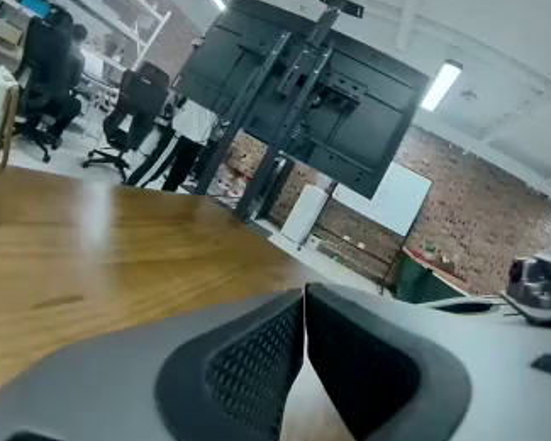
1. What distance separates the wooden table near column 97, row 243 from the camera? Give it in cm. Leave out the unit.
31.1
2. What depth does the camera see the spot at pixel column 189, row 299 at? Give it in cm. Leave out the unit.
32.8
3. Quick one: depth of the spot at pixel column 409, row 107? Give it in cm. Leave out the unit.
97.9
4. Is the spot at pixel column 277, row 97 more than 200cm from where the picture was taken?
No.
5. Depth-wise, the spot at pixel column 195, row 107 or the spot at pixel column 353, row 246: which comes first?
spot at pixel column 195, row 107
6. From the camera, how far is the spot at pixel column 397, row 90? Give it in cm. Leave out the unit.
97.6
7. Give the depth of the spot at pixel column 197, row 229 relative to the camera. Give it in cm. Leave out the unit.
53.6
